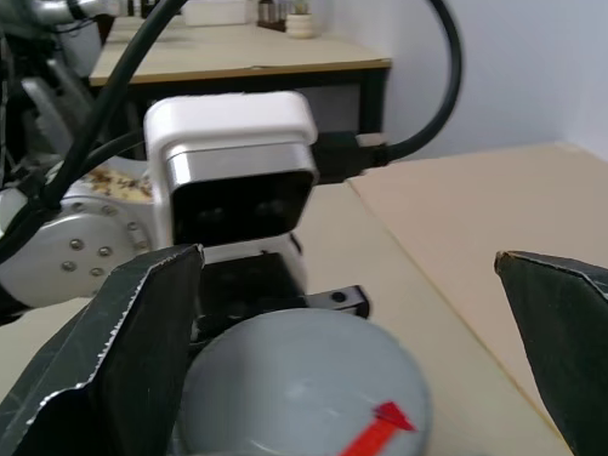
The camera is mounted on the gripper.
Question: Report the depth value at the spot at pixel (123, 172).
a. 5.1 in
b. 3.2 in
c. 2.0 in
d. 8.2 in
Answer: d. 8.2 in

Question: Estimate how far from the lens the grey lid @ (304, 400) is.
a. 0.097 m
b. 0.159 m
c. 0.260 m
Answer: a. 0.097 m

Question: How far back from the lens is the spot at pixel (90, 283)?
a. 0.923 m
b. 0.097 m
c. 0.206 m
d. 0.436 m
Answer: c. 0.206 m

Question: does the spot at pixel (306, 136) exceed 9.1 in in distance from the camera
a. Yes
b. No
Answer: b. No

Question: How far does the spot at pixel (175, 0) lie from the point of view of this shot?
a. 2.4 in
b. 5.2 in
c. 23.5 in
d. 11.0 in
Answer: b. 5.2 in

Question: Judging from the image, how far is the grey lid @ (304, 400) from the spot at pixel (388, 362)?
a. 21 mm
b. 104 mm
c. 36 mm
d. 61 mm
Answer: a. 21 mm

